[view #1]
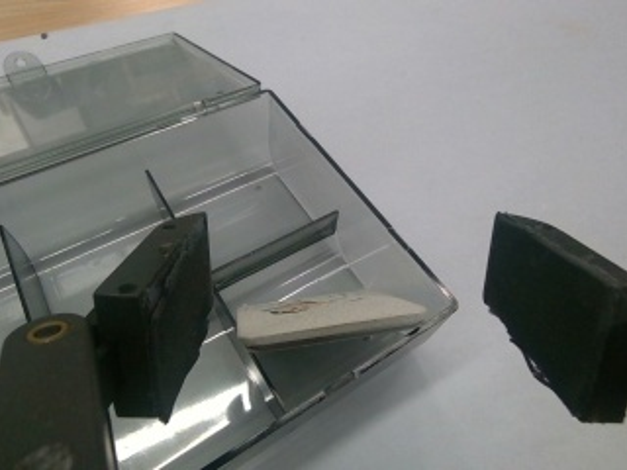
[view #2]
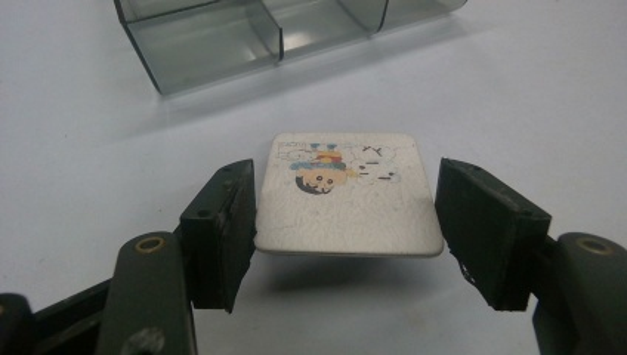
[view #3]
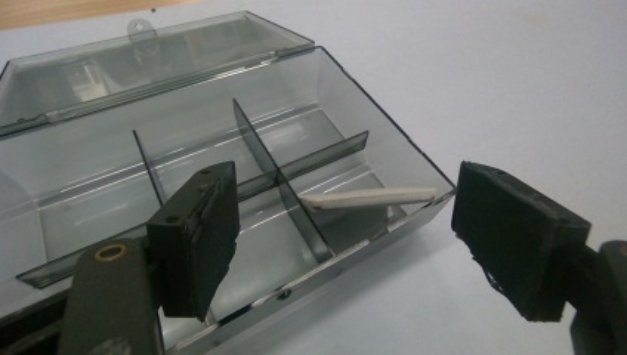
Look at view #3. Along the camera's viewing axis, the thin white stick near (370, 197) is 139 mm out.
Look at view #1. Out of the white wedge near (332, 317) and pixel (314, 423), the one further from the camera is pixel (314, 423).
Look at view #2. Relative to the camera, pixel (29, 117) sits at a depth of 148 mm.
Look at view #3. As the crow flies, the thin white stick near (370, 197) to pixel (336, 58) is 174 mm.
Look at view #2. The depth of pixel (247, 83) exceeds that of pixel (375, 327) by 59 mm.
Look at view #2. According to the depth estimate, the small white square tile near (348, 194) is 96 mm from the camera.
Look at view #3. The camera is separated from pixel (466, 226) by 93 mm.
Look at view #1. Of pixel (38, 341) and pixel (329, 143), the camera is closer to pixel (38, 341).
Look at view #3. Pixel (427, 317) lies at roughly 158 mm from the camera.
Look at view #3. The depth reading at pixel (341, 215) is 183 mm.
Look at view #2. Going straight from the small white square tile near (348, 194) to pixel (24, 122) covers 155 mm.
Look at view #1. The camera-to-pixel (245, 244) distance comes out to 196 mm.
